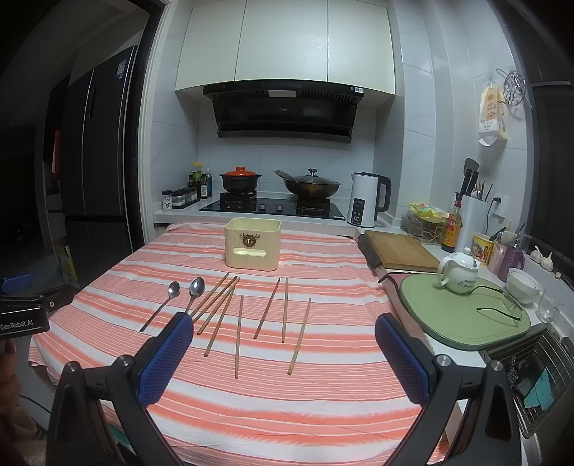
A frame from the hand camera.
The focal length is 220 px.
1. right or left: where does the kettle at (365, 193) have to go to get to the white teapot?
right
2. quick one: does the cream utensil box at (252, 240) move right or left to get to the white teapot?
right
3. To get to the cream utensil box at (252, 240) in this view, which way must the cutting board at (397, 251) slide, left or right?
left
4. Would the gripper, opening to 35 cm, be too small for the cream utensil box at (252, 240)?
no
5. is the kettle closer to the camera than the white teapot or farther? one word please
farther
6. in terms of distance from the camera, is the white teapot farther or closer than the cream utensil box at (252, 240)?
closer
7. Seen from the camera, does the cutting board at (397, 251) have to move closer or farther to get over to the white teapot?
closer
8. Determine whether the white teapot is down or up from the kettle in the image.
down
